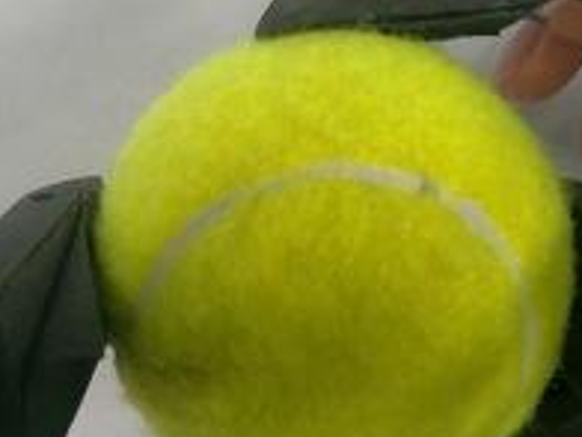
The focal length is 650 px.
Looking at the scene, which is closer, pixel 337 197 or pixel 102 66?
pixel 337 197

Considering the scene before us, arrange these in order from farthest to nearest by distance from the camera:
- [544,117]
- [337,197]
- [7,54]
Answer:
[544,117] > [7,54] > [337,197]

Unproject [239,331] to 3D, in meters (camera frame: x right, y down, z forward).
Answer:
(-0.007, 0.015, 0.086)

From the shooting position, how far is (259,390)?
0.295 feet

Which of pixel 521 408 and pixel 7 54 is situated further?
pixel 7 54

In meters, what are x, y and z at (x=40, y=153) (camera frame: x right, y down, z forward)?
(-0.064, -0.016, 0.164)

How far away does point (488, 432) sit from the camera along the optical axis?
0.092 metres

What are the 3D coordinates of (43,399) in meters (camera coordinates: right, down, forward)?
(-0.032, 0.023, 0.081)

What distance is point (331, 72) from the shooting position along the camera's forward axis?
0.086 metres

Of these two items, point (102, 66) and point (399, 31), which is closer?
point (399, 31)

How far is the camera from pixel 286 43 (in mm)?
91

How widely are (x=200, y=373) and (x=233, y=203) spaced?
0.024 meters

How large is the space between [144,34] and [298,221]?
0.109 m

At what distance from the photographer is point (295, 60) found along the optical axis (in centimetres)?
8.7

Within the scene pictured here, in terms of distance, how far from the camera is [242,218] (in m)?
0.079

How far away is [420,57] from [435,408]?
0.162ft

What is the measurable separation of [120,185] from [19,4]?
0.088 m

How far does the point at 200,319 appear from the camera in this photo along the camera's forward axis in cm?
8.4

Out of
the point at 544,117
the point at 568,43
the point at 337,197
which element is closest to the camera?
the point at 337,197

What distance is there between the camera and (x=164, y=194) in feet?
0.279

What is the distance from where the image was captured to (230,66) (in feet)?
0.285

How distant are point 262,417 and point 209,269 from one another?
0.082 feet
